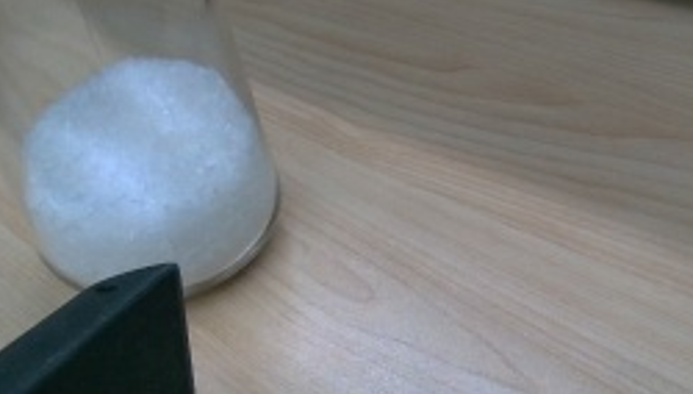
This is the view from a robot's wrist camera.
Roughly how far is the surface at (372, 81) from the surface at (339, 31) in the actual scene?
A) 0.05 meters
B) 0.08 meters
B
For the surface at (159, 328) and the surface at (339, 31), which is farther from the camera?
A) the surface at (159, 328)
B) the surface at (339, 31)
B
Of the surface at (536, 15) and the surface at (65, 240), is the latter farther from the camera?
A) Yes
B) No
B
